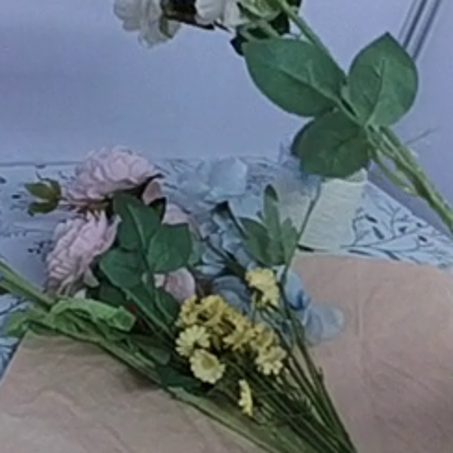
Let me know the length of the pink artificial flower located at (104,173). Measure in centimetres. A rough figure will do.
7 cm
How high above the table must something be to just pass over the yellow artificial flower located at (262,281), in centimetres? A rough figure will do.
9 cm
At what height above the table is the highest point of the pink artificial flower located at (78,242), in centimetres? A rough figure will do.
7 cm
